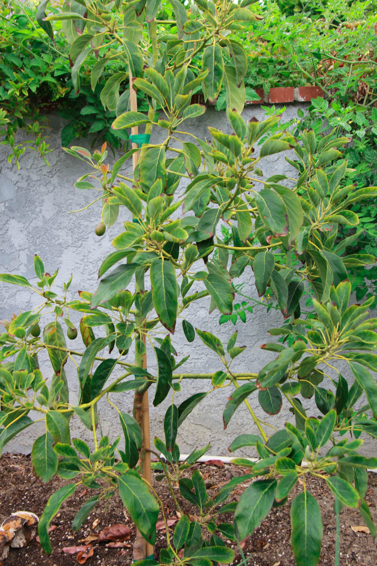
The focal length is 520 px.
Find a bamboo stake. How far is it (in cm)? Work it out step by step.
Location: (145, 402)
Endpoints: (132, 73), (145, 555)
Span in the image = √((145 − 132)² + (555 − 73)²) = 482 px
Actual span ≈ 150.0 cm
Distance from the camera = focal length × actual span / span in the image = 520 × 150.0 / 482 = 161.8 cm
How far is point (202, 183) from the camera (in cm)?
133.2
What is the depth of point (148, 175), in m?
1.38
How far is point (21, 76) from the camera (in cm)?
229.9
